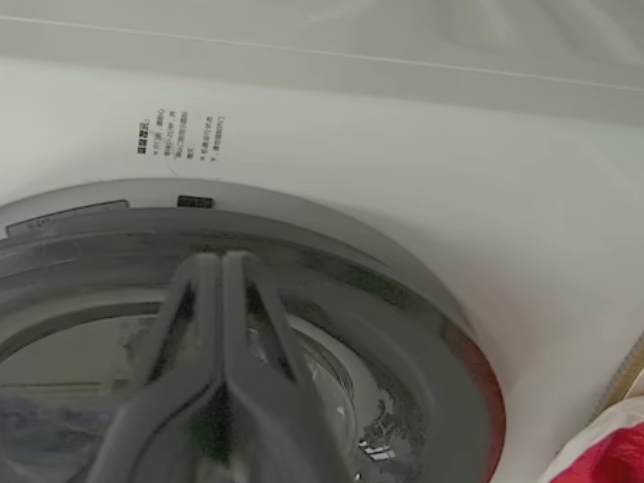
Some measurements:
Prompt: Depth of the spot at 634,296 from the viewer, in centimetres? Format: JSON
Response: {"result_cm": 50.2}

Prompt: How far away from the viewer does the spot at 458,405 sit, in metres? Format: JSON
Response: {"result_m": 0.491}

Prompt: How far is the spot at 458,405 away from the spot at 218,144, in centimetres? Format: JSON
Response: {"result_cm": 23.9}

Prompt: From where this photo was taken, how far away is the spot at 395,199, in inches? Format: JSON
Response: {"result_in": 16.6}

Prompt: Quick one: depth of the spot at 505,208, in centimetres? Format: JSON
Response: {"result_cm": 43.7}

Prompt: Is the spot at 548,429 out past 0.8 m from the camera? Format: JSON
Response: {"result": false}

